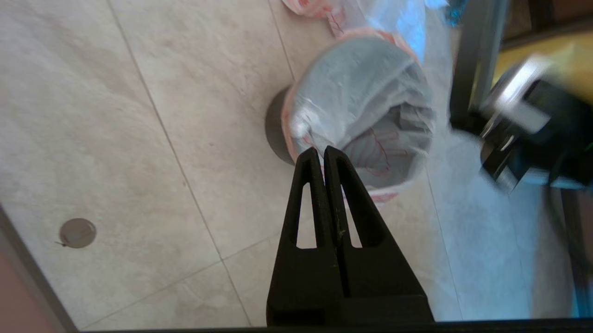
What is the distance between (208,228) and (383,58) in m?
0.496

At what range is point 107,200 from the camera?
602 mm

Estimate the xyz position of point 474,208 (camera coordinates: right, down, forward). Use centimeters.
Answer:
(55.4, 12.0, 93.4)

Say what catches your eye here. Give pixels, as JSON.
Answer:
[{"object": "bin", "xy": [277, 134]}]

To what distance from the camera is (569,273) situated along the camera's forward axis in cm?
113.8

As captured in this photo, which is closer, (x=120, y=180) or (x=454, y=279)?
(x=120, y=180)

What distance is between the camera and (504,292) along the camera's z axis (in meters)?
1.026

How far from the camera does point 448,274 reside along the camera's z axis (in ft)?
3.045

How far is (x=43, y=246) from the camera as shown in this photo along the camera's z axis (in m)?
0.574

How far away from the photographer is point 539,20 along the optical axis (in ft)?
3.013

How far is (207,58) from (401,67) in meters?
0.402

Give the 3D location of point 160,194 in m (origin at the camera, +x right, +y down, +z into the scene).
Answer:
(-0.289, 0.053, 0.633)

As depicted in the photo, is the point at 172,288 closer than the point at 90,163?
No

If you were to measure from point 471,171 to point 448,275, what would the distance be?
1.087 feet

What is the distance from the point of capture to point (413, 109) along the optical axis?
1.641ft

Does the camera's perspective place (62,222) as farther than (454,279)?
No

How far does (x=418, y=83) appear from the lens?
0.477 m

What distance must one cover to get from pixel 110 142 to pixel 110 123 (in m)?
0.038
